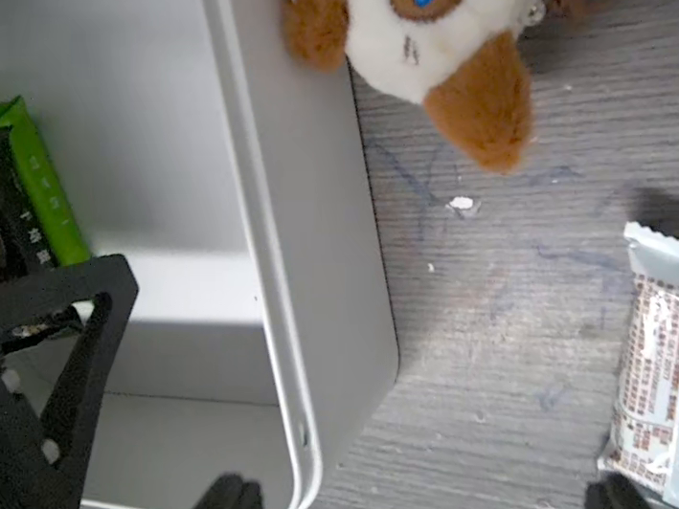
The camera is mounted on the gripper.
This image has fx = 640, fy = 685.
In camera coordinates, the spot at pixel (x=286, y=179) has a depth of 16.3 centimetres.
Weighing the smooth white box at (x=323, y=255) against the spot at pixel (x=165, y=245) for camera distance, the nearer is the smooth white box at (x=323, y=255).
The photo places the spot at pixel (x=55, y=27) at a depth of 24.9 centimetres.
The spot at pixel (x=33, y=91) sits 26.5 centimetres from the camera.
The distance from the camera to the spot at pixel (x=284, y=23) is 16.0 centimetres.
